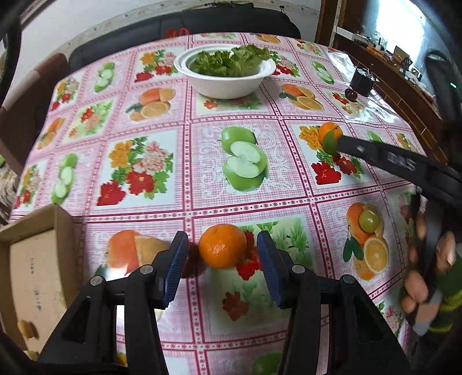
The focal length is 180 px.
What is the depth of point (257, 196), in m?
0.167
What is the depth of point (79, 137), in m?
0.211
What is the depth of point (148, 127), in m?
0.212
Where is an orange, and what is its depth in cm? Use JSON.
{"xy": [222, 245], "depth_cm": 11.7}
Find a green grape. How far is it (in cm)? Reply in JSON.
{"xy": [368, 219], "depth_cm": 13.5}
